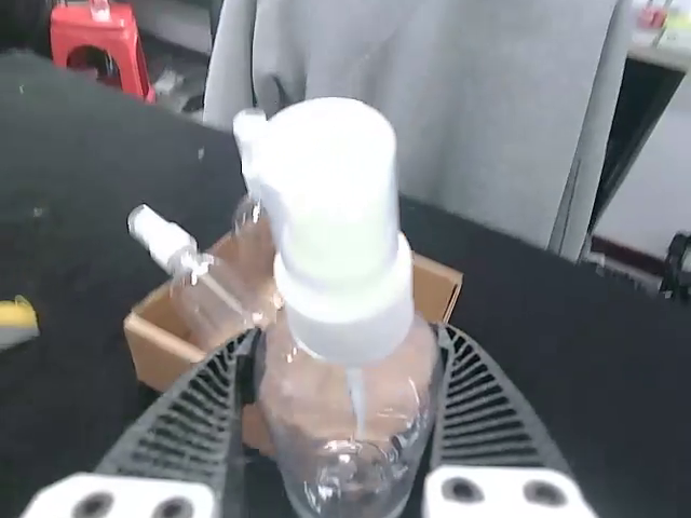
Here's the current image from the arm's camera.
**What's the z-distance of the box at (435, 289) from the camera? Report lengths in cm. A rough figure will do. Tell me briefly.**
It's about 34 cm away.

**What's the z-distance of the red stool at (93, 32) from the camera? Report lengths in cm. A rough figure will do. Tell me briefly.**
It's about 150 cm away.

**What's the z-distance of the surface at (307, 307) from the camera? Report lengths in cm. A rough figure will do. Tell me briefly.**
It's about 9 cm away.

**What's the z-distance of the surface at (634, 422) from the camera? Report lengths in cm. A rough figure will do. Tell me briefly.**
It's about 31 cm away.

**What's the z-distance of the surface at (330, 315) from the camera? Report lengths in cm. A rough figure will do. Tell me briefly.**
It's about 9 cm away.

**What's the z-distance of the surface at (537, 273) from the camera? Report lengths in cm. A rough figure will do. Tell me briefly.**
It's about 41 cm away.

